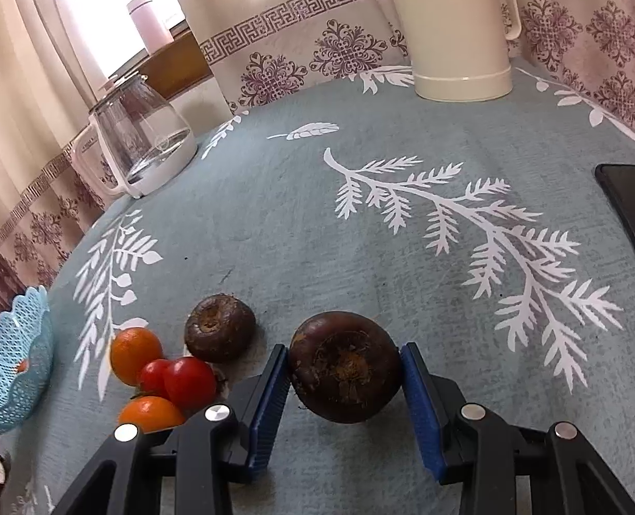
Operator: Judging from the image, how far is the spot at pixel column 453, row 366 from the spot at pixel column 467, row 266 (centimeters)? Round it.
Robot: ~6 cm.
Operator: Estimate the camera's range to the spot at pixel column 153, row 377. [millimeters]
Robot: ~154 mm.
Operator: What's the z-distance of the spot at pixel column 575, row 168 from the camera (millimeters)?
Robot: ~167 mm.
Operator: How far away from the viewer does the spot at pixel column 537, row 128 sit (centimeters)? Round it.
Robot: ~21 cm.
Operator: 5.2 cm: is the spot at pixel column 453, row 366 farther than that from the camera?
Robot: Yes.
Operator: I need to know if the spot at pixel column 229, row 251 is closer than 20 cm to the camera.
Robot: No.
